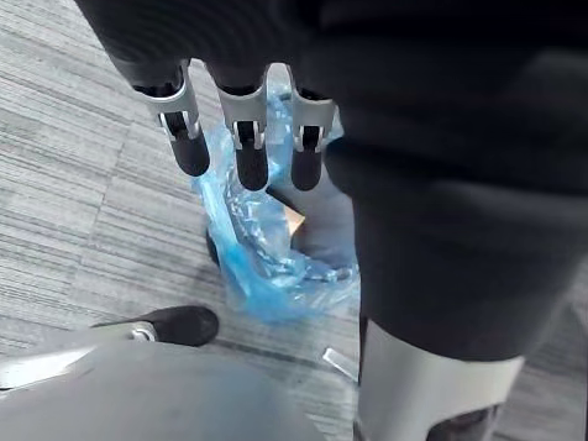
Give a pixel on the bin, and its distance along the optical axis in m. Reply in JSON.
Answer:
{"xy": [269, 262], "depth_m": 0.355}

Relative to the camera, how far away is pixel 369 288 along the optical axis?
67mm

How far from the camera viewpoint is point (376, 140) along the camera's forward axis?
0.189ft

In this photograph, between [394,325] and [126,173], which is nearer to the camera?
[394,325]

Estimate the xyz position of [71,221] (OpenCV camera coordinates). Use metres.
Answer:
(-0.305, 0.003, 0.539)

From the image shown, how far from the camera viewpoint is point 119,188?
0.57 meters

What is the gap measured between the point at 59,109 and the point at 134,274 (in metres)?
0.26

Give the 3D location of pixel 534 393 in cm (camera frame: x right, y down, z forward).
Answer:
(49.6, 35.8, 72.2)

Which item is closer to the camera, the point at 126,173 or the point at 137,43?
the point at 137,43

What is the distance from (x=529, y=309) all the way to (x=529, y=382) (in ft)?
2.83

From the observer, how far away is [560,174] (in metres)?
0.05

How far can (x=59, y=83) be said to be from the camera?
572 millimetres

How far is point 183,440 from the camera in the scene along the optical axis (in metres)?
0.13

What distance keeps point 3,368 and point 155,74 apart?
21.2 cm

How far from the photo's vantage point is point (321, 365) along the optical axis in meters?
0.62

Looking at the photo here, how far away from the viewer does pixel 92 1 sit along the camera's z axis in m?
0.07

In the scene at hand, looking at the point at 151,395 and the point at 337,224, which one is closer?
the point at 151,395

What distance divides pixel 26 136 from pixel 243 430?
56.3 cm
